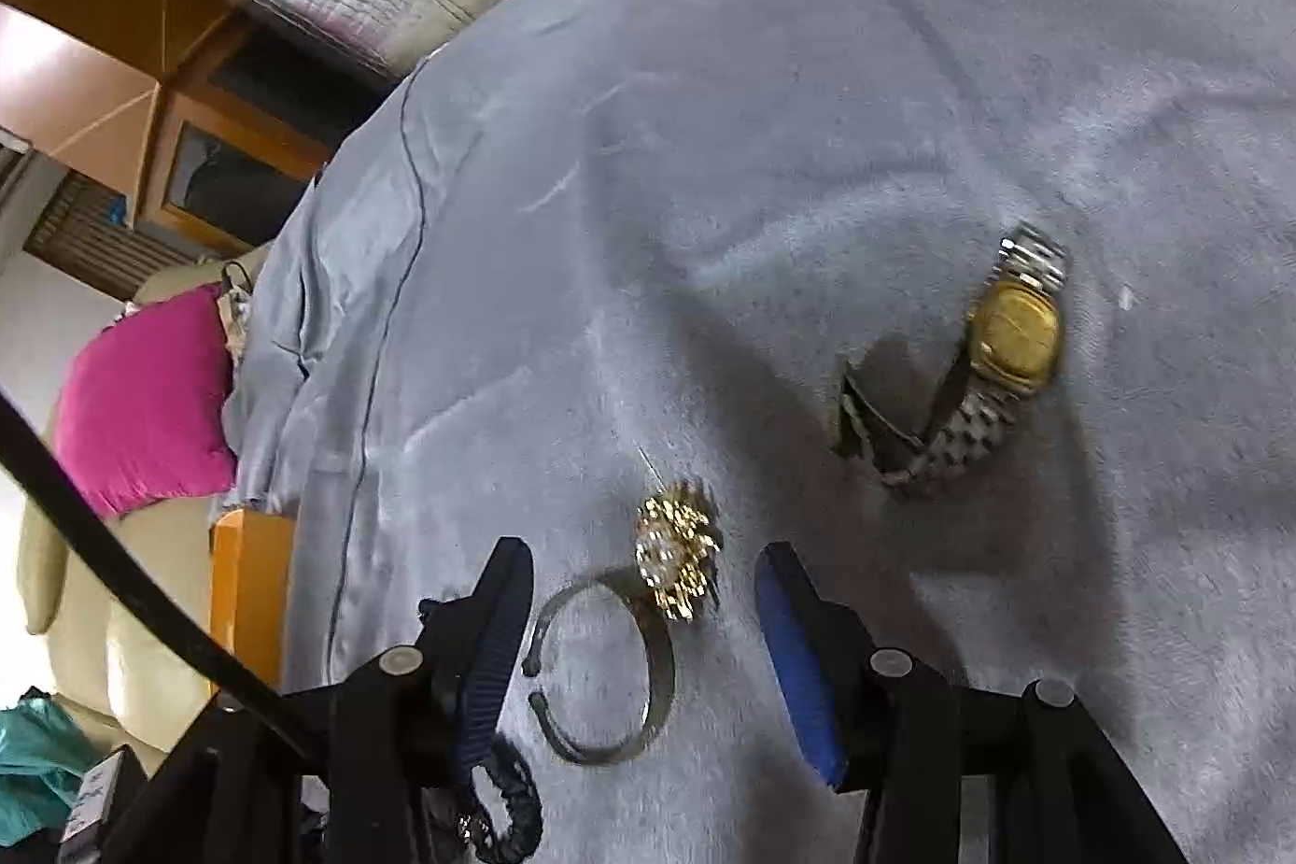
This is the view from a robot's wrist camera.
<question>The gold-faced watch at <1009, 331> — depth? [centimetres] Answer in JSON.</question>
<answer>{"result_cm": 11.6}</answer>
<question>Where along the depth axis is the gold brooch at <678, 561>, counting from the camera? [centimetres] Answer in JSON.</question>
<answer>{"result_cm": 15.3}</answer>
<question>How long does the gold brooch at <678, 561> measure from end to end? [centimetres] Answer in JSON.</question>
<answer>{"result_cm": 4.1}</answer>
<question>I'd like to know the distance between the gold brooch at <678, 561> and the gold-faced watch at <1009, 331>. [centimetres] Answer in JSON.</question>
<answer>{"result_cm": 10.5}</answer>
